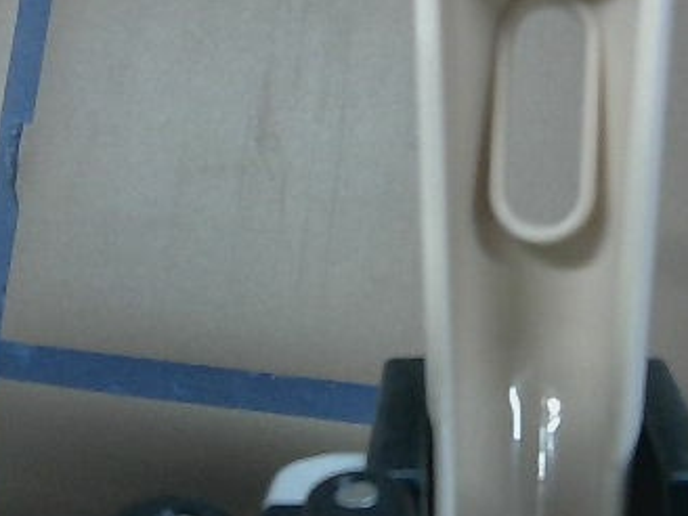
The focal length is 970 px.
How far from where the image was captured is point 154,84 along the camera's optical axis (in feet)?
0.93

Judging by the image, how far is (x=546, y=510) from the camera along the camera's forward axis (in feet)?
0.51

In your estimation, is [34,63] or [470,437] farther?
[34,63]

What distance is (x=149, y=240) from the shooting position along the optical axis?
27.7 centimetres

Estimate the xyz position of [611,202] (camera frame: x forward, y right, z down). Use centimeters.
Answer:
(15.3, 4.3, -0.9)

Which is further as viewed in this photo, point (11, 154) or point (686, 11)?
point (11, 154)

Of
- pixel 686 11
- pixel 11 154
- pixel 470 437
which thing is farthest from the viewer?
pixel 11 154

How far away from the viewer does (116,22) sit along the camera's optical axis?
0.954 ft

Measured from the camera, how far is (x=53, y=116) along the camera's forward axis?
0.29 meters

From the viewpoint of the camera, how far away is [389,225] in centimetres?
25.9

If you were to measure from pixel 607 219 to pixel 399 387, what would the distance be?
0.05 metres

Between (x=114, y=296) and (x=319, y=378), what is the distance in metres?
0.06

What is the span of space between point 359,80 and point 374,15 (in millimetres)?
19

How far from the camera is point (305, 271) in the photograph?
263 millimetres

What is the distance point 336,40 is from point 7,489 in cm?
15.2

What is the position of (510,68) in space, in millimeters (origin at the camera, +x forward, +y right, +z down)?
(251, 44, -50)

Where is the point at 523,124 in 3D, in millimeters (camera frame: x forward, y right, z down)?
(250, 47, -35)

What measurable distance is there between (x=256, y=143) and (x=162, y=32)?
0.152 feet

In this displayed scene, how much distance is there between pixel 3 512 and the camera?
0.914 ft

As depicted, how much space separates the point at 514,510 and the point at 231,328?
0.13 metres

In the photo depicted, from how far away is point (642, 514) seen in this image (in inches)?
5.18

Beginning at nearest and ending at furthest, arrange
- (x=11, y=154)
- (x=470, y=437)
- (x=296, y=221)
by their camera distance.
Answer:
(x=470, y=437) < (x=296, y=221) < (x=11, y=154)

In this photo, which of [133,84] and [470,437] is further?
[133,84]
